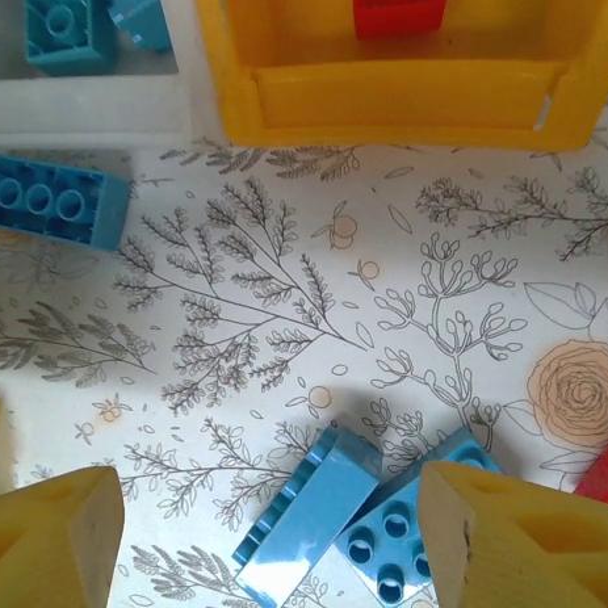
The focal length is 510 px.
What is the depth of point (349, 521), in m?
0.19
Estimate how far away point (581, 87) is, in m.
0.15
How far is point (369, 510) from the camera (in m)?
0.18
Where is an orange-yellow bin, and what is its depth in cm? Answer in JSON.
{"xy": [518, 70], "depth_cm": 15.5}
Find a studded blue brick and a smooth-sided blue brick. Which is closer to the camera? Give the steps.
Studded blue brick: pixel (334, 479), depth ≈ 17.5 cm
Smooth-sided blue brick: pixel (135, 9), depth ≈ 19.6 cm
Comparison: 17.5 < 19.6
Answer: studded blue brick
